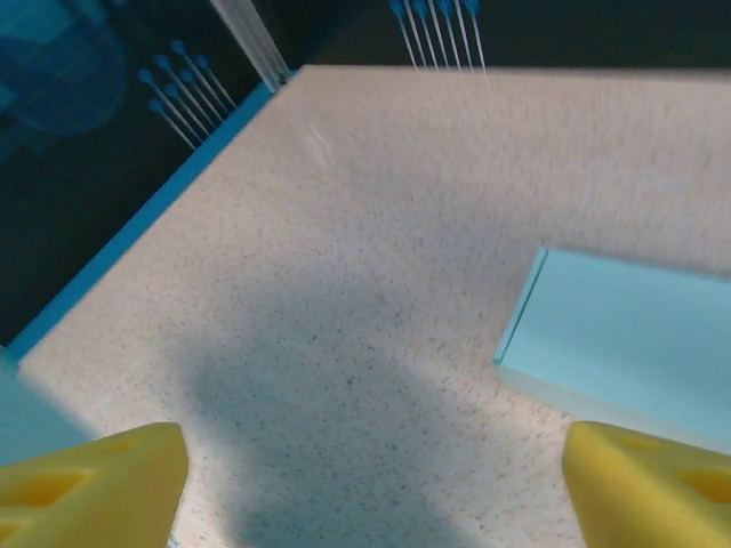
The slab near (628,331) and the point at (651,301) are one inch apart.
The picture puts the slab near (628,331) at a depth of eleven inches.
Out of the point at (649,140) and the point at (407,446), closest to the camera is the point at (407,446).
Between the point at (676,419) and the point at (181,341), the one closer to the camera is the point at (676,419).
In this image, the depth of the point at (316,158) is roughly twenty-four inches.
The distance from the camera to the point at (651,301) is eleven inches.
